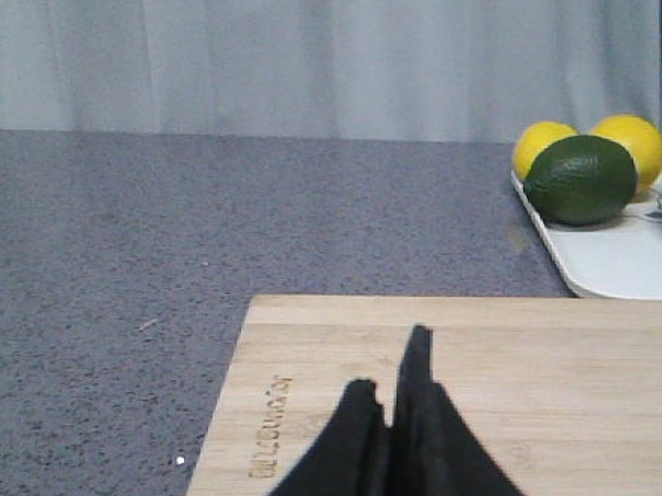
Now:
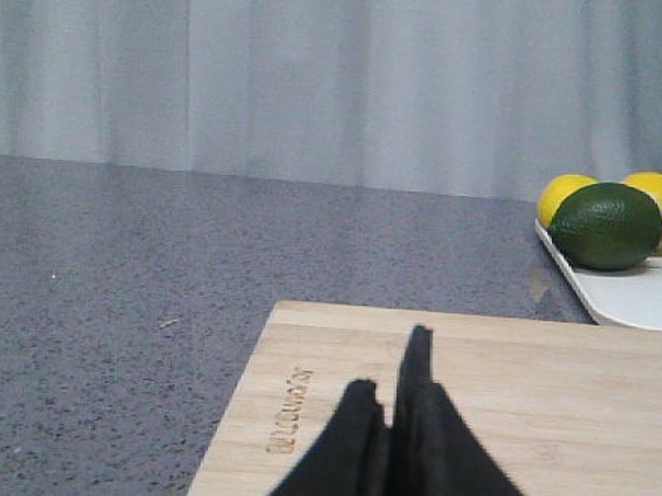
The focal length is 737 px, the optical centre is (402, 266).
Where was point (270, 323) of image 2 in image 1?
[248, 323]
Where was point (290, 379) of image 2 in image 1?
[269, 389]
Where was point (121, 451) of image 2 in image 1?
[109, 477]
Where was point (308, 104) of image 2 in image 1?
[274, 57]
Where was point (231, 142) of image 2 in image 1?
[198, 101]
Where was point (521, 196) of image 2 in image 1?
[497, 138]
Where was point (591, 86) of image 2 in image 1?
[565, 21]
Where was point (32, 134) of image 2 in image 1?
out of view
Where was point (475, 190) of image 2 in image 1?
[451, 135]
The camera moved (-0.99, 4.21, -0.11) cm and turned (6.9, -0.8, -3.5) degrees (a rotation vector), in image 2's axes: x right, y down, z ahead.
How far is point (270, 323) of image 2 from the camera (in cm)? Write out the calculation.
Match in image 1: (248, 323)
Lens distortion: small
With the camera's turn undone = (248, 323) rotated by (-6.9, 0.8, 3.5) degrees = (250, 404)
Shift in y = 404 - 323 = 81 px
Pixels from centre = 404 - 266 = 138 px
Depth = (focal length * move down - pixels from centre * move ahead) / shift = (737 * 4.21 - 138 * (-0.11)) / 81 = (3102.77 - (-15.18)) / 81 = 3117.95 / 81 = 38.5 cm
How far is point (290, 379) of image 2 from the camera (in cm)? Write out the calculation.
Match in image 1: (269, 389)
Lens distortion: small
With the camera's turn undone = (269, 389) rotated by (-6.9, 0.8, 3.5) degrees = (266, 474)
Shift in y = 474 - 379 = 95 px
Pixels from centre = 474 - 266 = 208 px
Depth = (focal length * move down - pixels from centre * move ahead) / shift = (737 * 4.21 - 208 * (-0.11)) / 95 = (3102.77 - (-22.88)) / 95 = 3125.65 / 95 = 32.9 cm
